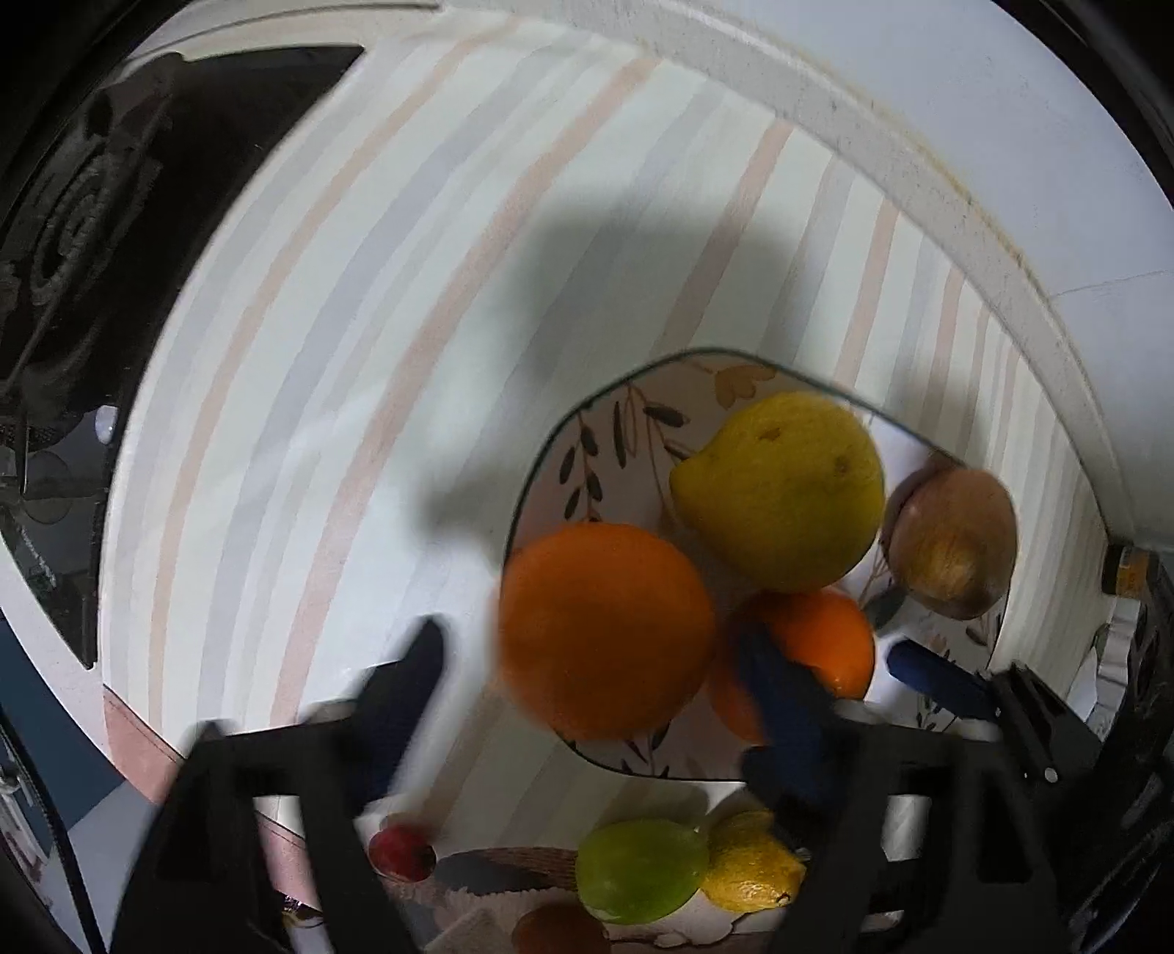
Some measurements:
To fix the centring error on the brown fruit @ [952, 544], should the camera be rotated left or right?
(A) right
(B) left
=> A
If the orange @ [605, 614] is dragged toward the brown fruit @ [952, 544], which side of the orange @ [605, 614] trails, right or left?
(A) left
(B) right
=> A
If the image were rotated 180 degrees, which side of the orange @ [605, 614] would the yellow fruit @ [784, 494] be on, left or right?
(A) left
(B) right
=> A
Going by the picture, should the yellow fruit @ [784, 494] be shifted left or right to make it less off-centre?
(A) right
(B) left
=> B
